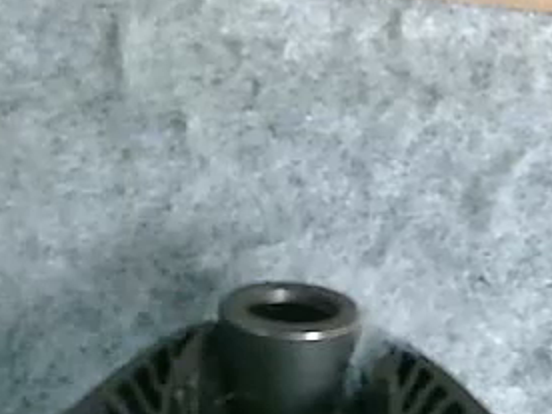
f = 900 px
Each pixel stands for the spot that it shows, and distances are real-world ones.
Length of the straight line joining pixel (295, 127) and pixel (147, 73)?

2.9 centimetres

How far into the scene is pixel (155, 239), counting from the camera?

15.6 centimetres

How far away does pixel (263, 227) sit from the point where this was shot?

15.9 centimetres

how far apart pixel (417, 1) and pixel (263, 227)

5.9 centimetres

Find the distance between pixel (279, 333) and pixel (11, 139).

7.2 centimetres

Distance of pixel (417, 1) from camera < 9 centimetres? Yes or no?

no

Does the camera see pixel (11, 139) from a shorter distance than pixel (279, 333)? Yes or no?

no

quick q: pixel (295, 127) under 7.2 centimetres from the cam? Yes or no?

no

